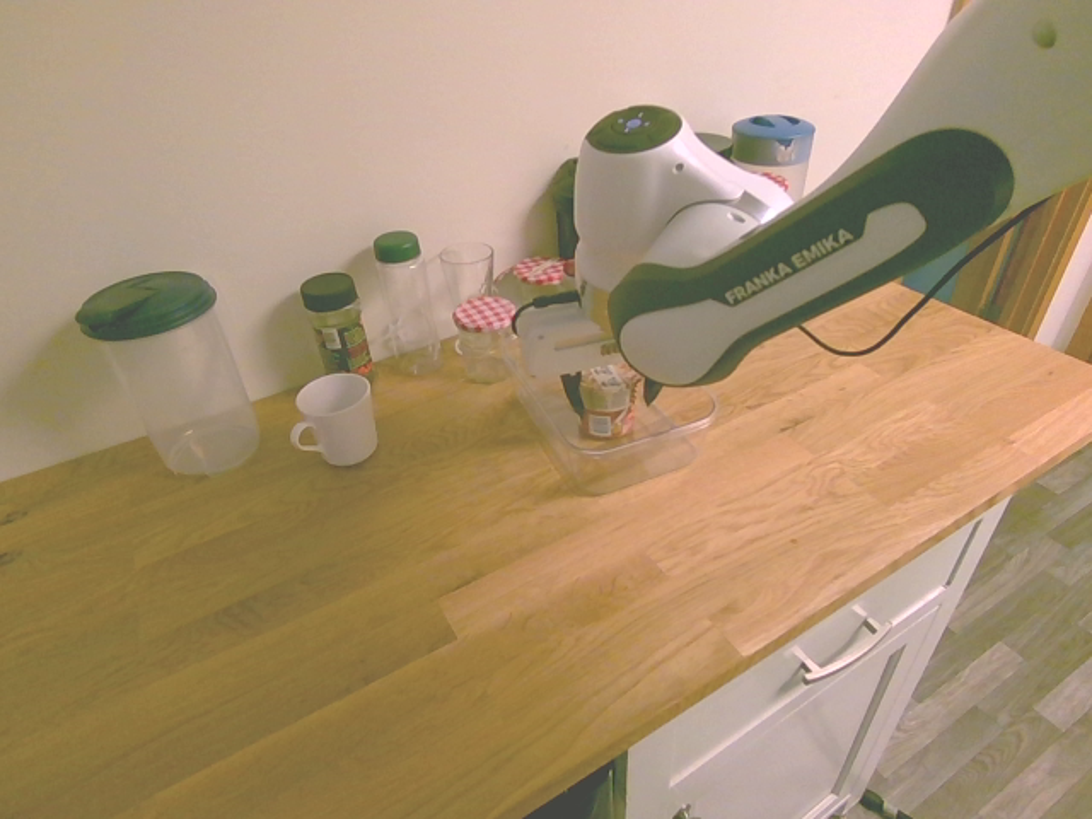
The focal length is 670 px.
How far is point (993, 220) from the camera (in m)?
0.332
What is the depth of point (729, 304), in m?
0.409
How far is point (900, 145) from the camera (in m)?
0.323
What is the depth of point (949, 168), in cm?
31.1
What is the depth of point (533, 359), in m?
0.647
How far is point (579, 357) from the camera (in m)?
0.660
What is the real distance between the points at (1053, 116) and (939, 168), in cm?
4.7
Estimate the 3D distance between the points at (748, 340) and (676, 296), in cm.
5.3
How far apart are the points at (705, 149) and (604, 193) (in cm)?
7.8
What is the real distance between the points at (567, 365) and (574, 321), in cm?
6.1
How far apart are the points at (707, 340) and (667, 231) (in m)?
0.102
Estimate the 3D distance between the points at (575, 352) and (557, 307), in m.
0.054
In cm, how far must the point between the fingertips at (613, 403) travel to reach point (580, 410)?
4.4
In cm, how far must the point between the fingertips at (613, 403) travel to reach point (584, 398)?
5.2
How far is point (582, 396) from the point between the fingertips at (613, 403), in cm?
5.6
